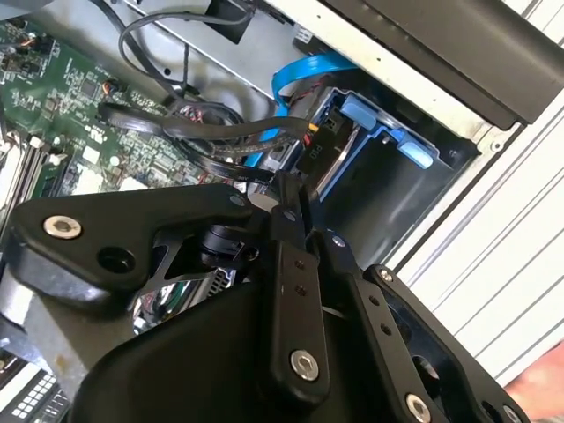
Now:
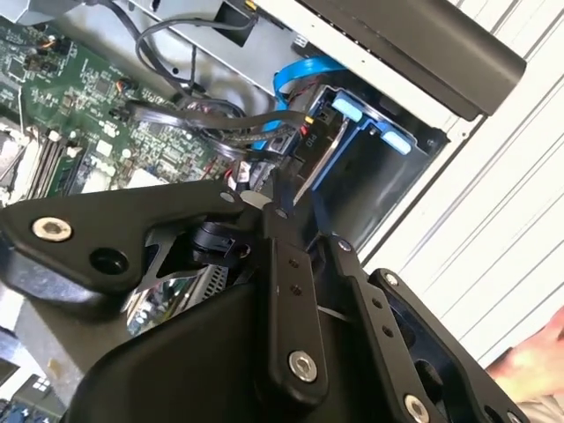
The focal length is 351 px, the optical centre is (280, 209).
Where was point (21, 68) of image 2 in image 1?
[0, 68]
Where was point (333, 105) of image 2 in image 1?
[341, 110]
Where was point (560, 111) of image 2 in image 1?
out of view
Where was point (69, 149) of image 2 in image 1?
[52, 156]
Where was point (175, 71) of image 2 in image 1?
[167, 72]
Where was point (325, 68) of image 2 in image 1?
[332, 67]
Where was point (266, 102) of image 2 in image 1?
[266, 106]
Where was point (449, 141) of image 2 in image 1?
[480, 154]
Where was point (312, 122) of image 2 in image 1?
[317, 130]
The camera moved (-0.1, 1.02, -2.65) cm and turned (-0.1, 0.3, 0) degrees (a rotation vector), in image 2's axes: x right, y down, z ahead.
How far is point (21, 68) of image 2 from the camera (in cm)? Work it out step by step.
In image 1: (0, 68)
Lens distortion: small
Corrected for the turn = (0, 68) rotated by (0.1, -0.3, 0) degrees = (-3, 67)
Parallax in x = -3 - 21 = -24 px
Pixels from centre = -3 - 280 = -283 px
Depth = (focal length * move right - pixels from centre * move ahead) / parallax = (351 * (-0.1) - (-283) * (-2.65)) / (-24) = (-35.1 - 749.95) / (-24) = -785.05 / (-24) = 32.7 cm
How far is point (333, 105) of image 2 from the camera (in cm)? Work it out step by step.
In image 1: (341, 110)
Lens distortion: small
Corrected for the turn = (341, 110) rotated by (0.1, -0.3, 0) degrees = (339, 109)
Parallax in x = 339 - 333 = 6 px, too small to triangulate
Estimated depth ~ 18.6 cm
